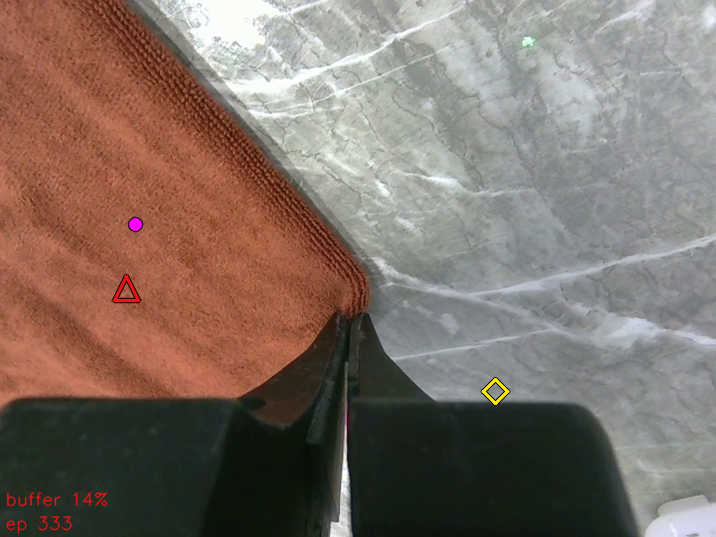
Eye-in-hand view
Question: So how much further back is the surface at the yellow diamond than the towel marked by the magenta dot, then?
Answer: 0.9 inches

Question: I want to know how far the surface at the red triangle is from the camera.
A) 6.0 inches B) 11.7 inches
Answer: A) 6.0 inches

